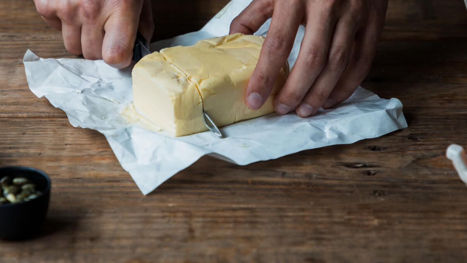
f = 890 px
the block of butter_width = 2.5 in
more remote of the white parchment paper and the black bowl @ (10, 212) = The white parchment paper
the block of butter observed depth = 26.6 in
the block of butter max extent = 4.8 in
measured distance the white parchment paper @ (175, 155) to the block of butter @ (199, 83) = 2.5 in
